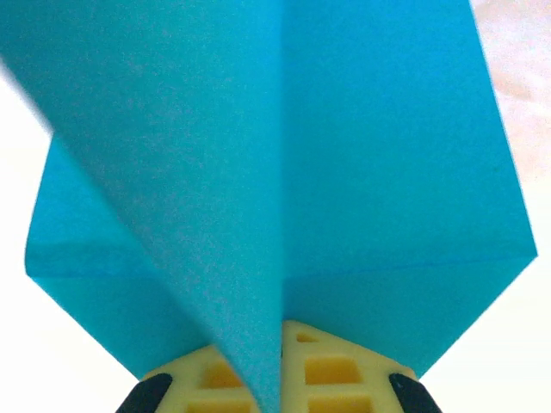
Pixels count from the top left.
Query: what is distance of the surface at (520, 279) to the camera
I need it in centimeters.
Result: Approximately 12.5 cm.
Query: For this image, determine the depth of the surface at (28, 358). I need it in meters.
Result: Approximately 0.132 m.
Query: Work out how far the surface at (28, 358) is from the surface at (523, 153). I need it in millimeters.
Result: Approximately 199 mm.
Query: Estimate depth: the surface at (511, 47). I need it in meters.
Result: Approximately 0.108 m.
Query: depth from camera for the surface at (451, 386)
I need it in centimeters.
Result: Approximately 13.4 cm.
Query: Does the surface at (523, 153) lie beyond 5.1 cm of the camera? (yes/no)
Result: Yes.
